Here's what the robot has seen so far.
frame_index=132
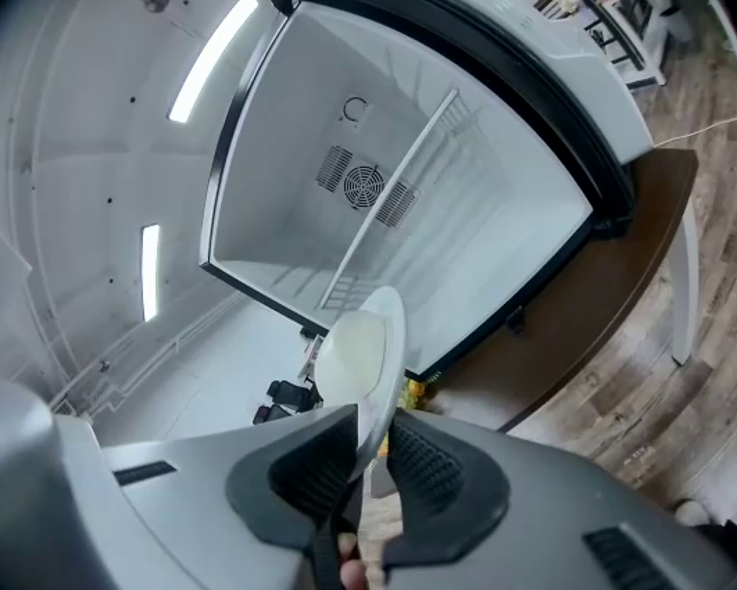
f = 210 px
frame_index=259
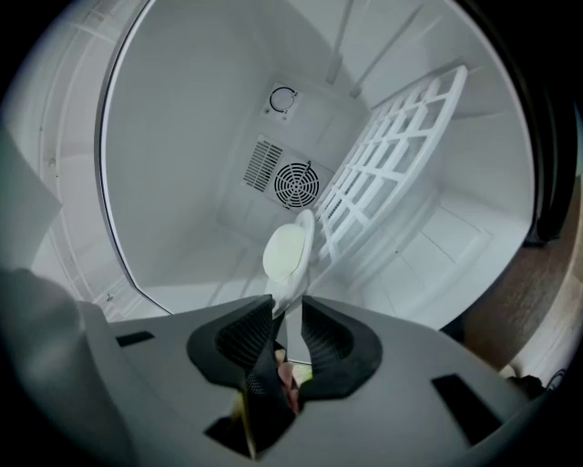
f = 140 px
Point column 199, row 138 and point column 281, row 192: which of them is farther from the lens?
point column 281, row 192
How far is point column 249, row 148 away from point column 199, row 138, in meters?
0.106
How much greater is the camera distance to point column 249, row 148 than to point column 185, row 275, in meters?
0.035
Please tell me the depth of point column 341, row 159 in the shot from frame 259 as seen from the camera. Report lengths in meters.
0.225
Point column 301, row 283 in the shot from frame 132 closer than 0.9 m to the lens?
Yes
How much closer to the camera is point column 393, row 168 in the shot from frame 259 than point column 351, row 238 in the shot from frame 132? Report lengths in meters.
0.404
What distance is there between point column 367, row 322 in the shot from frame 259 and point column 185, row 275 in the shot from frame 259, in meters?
0.255
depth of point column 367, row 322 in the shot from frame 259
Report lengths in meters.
0.062
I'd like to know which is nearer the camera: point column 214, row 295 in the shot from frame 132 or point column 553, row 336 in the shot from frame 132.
point column 553, row 336 in the shot from frame 132
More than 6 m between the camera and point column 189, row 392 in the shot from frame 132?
No
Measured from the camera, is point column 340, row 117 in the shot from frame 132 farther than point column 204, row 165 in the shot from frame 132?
No
